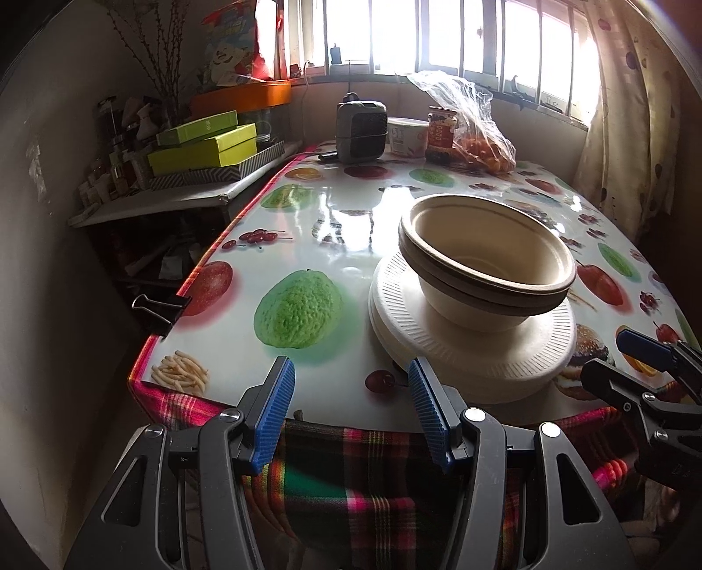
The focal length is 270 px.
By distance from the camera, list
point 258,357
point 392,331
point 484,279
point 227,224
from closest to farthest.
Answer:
point 484,279 → point 392,331 → point 258,357 → point 227,224

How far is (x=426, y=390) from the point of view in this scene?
9.3 centimetres

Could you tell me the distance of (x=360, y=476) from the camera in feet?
0.446

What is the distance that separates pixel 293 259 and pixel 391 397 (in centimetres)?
17.2

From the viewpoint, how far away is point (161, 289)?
0.721m

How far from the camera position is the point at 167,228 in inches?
30.53

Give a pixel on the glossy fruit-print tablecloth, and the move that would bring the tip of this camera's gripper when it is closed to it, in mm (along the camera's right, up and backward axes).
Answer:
(342, 210), offset (-8, 147, -219)

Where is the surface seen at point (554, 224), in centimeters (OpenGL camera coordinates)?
(34.4, 11.8, -34.5)

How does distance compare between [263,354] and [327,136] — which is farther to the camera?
[327,136]

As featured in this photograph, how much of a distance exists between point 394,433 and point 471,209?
0.186 m

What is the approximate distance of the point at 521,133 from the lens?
0.630 metres

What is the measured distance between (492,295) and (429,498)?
12.5 cm

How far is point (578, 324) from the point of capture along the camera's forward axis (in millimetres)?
193

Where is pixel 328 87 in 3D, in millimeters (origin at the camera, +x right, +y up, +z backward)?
(-65, 648, -663)

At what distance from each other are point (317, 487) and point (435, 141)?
2.057 feet

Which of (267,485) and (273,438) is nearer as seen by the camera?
(273,438)

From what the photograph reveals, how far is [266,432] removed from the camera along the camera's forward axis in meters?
0.075

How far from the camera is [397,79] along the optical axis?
62.2 centimetres
